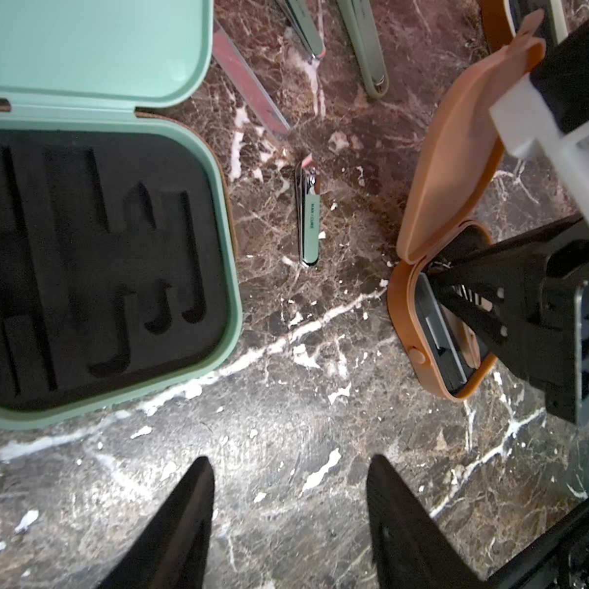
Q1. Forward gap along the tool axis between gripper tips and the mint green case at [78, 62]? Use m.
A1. 0.082

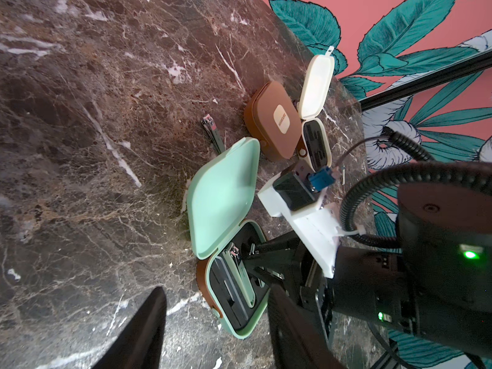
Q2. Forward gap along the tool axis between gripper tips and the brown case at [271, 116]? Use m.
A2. 0.273

